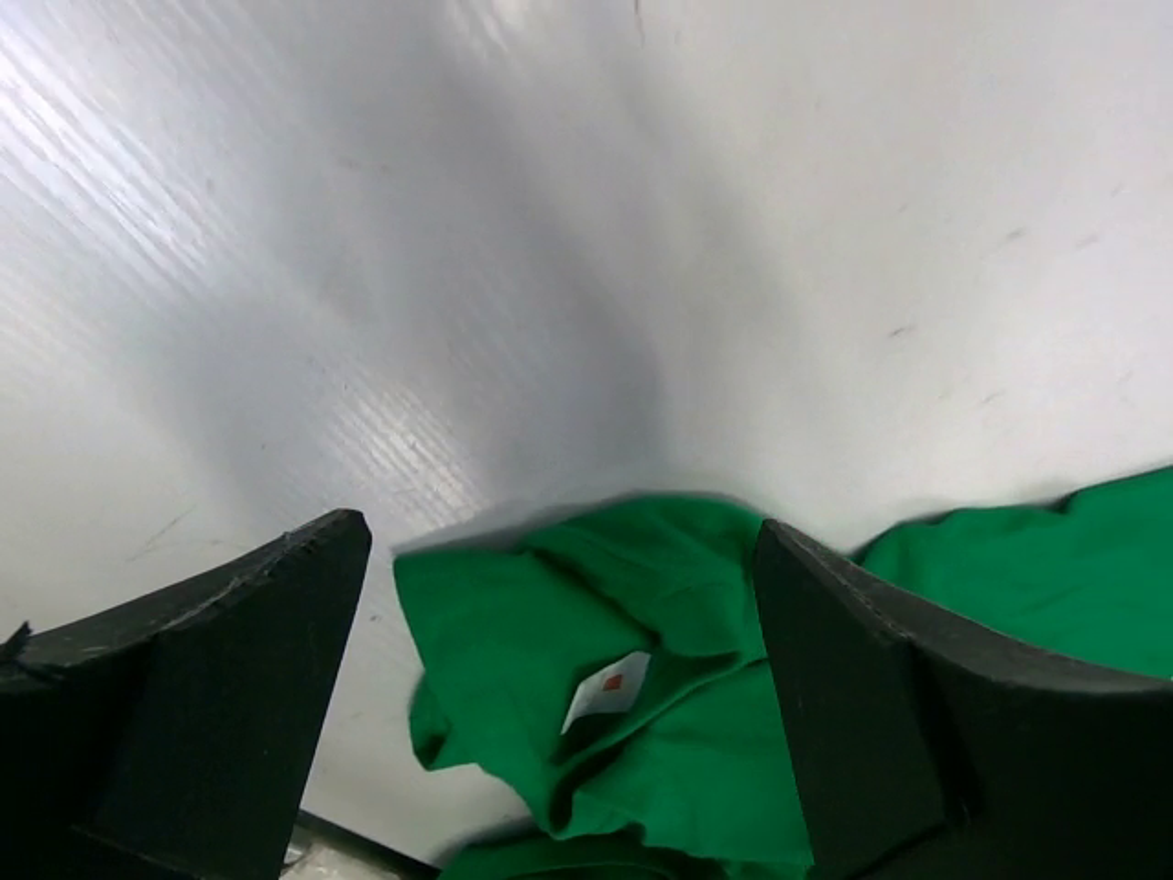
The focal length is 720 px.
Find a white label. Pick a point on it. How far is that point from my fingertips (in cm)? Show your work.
Where the fingertips would meet: at (557, 527), depth ≈ 14.9 cm
White label: at (605, 692), depth ≈ 25.0 cm
Forward = object depth - fingertip depth = 25.0 - 14.9 = 10.1 cm
Right of the fingertips ≈ 1.3 cm
Down from the fingertips ≈ 6.9 cm
Straight-line distance = √(forward² + right² + down²) = √(10.1² + 1.3² + 6.9²) = 12.3 cm
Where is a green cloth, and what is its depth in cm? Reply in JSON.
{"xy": [686, 774], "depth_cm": 24.6}
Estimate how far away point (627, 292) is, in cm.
18.4
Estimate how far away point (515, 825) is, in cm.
31.2
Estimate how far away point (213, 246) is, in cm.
15.6
